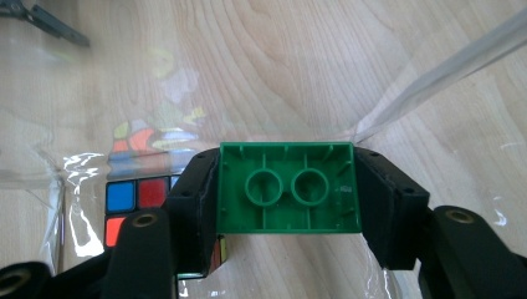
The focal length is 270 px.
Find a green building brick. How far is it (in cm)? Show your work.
Location: (288, 187)
Edges: (288, 142), (288, 232)
Apparent size = 232 - 142 = 90 px
Actual size ≈ 3.1 cm
Depth = focal length · actual size / apparent size = 270 · 3.1 / 90 = 9.3 cm
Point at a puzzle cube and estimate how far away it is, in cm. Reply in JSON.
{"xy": [133, 202], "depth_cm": 14.6}
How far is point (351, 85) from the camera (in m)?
0.221
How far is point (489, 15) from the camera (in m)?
0.232
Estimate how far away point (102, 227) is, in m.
0.200
